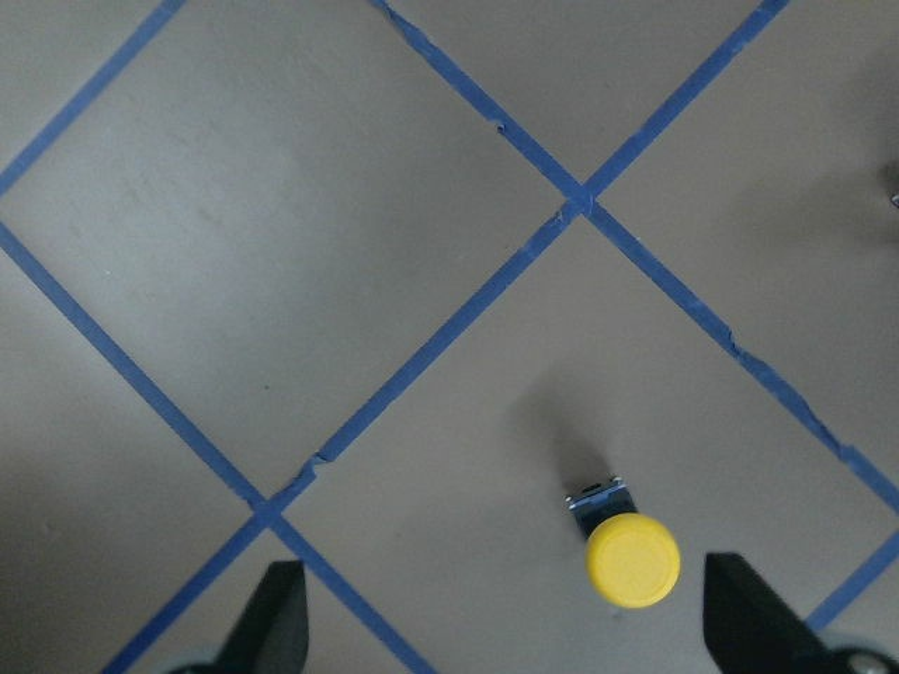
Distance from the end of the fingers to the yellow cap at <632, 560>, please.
0.127m.
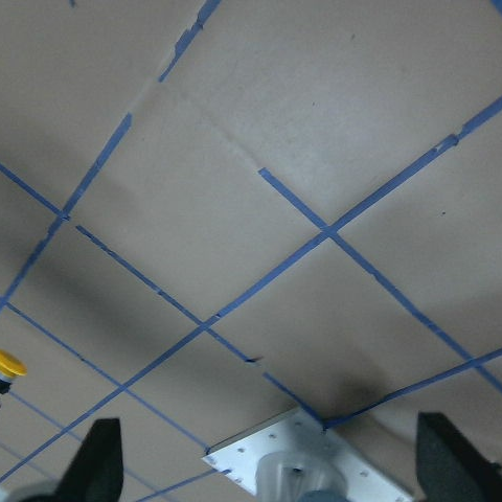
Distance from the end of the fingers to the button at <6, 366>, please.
0.430m.
